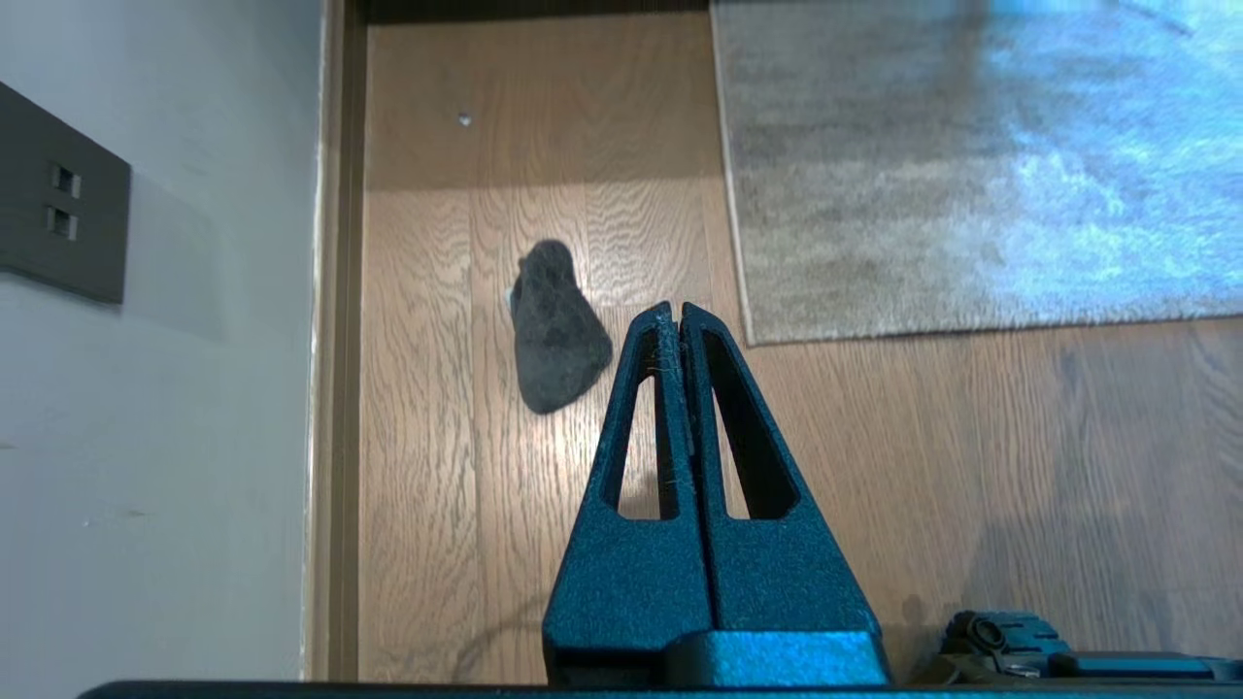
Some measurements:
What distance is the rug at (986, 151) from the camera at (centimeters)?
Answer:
69.1 cm or so.
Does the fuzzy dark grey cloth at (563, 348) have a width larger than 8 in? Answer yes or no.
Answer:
no
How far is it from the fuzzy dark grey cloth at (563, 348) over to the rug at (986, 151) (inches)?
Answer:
Somewhere around 20.1 in.
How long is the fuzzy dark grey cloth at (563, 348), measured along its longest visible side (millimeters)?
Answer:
My estimate is 173 mm.
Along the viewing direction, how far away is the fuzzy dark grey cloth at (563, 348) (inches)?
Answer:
24.4 in, roughly.
